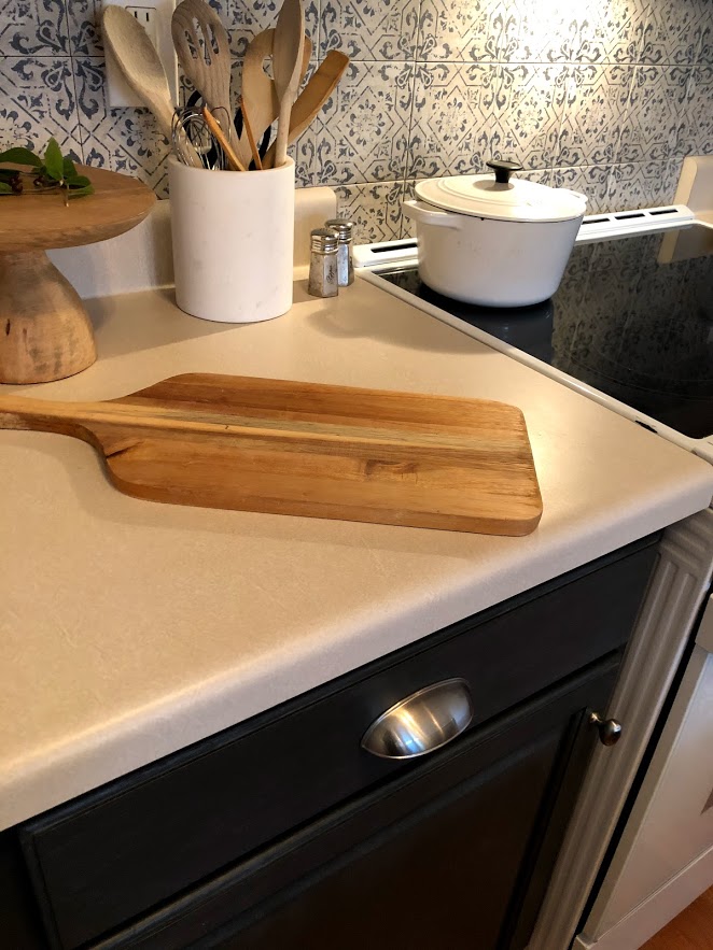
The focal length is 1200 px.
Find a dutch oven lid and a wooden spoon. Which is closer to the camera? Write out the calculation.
Dutch oven lid: at (502, 196), depth ~ 145.4 cm
Wooden spoon: at (143, 72), depth ~ 129.3 cm
Depths: 129.3 < 145.4
Closer to the camera: wooden spoon
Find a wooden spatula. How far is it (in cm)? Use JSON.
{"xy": [312, 98], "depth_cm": 136.8}
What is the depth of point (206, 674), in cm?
93.3
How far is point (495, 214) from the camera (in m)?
1.42
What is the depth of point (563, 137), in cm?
181.5
